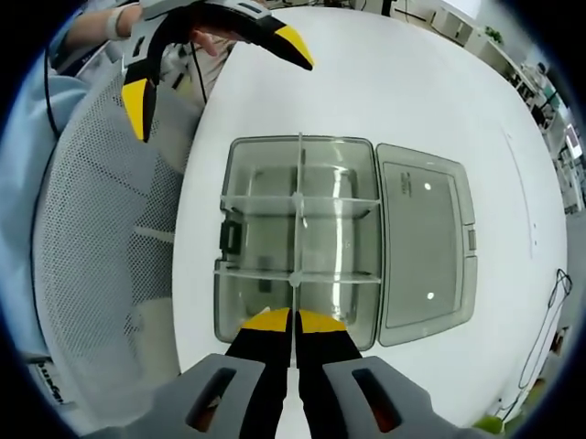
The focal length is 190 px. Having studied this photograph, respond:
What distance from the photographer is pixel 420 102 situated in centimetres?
19.5

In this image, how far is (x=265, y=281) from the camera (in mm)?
167

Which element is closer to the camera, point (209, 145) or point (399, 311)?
point (399, 311)

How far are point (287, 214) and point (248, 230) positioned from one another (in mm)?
40

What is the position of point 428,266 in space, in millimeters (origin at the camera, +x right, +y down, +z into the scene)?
(116, 37, 136)

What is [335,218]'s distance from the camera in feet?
0.568

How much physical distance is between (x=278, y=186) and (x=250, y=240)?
5.8cm

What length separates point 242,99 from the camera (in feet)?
0.699

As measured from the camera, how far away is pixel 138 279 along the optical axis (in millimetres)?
180

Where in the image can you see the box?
[246, 165]

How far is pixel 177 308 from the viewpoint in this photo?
0.168m

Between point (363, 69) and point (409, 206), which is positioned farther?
point (363, 69)

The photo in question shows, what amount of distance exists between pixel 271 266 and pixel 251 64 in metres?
0.309

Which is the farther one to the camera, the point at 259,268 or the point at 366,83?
the point at 366,83

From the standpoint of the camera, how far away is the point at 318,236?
0.171 m

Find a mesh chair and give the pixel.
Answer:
(100,239)

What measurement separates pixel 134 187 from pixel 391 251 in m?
0.280

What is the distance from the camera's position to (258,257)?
0.564 feet

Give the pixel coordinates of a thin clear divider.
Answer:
[296, 229]

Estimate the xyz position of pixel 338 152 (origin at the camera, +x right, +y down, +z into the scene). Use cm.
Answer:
(3.8, -6.2, 15.5)
